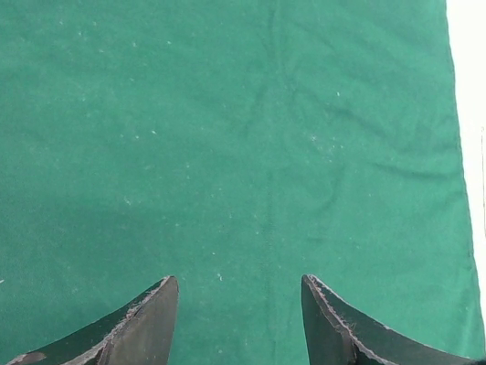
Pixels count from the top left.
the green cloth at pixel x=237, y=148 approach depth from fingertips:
6 inches
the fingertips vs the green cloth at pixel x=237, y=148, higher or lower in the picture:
lower
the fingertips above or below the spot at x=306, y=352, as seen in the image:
above
